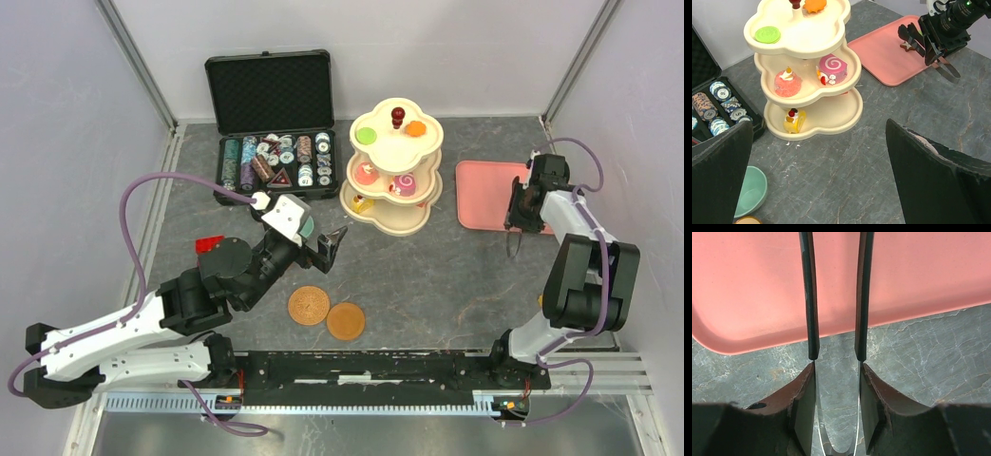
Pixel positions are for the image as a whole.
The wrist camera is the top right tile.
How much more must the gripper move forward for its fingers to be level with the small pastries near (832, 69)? Roughly 25.0 cm.
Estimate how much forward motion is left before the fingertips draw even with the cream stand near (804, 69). Roughly 27.1 cm.
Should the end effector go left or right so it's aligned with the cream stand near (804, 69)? Left.
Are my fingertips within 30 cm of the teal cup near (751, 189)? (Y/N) N.
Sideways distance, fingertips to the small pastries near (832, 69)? Right by 2.5 cm.
